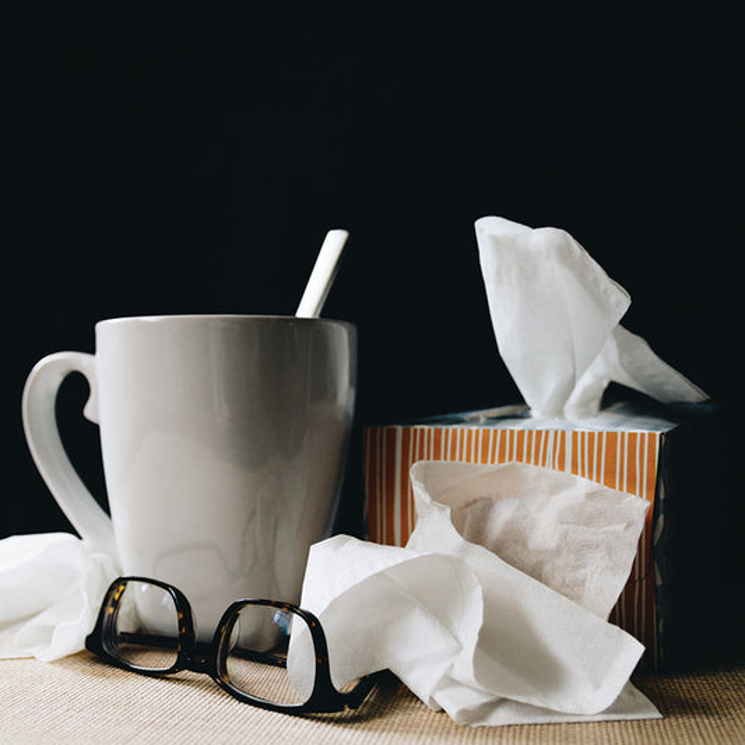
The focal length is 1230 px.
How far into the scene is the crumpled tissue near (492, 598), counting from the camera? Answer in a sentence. It's 46.6 cm away.
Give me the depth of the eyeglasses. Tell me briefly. Roughly 49.3 cm from the viewpoint.
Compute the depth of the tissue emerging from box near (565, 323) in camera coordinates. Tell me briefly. Approximately 51.4 cm.
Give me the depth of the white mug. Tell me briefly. 50.1 cm from the camera.
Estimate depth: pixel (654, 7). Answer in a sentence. The camera is 60.4 cm from pixel (654, 7).
